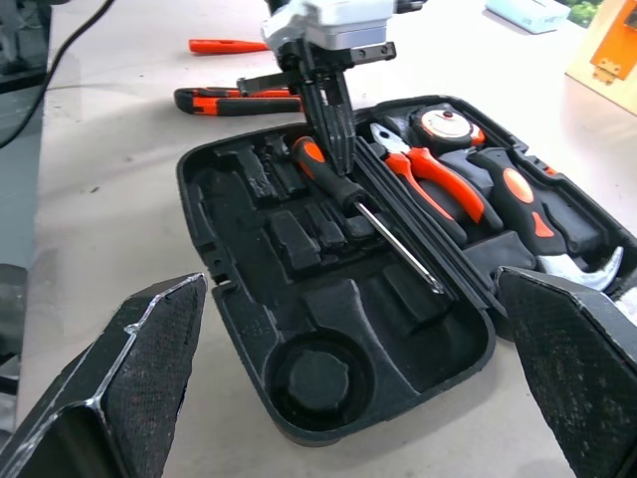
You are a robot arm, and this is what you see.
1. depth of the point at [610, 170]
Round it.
Estimated at 33 centimetres.
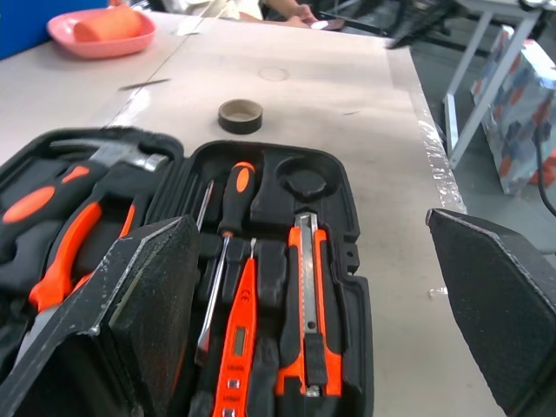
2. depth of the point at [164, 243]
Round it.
Estimated at 7 centimetres.
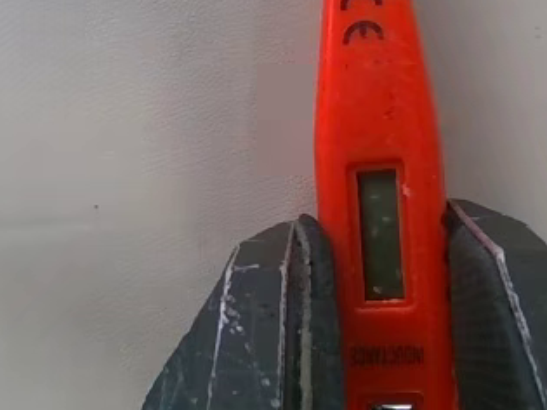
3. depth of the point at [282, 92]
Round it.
Estimated at 11 centimetres.
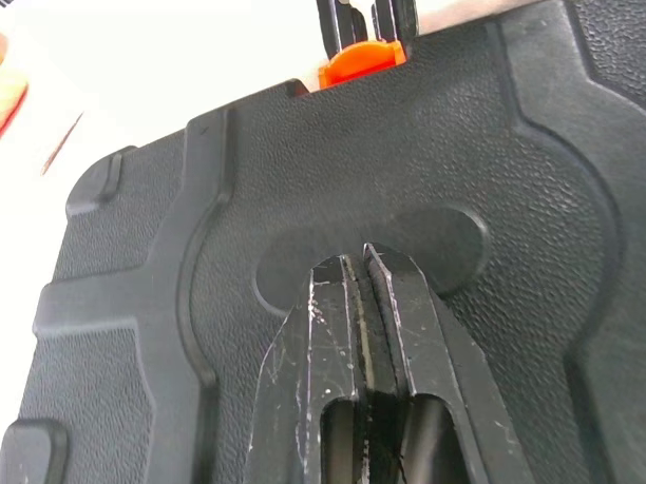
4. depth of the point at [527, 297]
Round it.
Estimated at 10 centimetres.
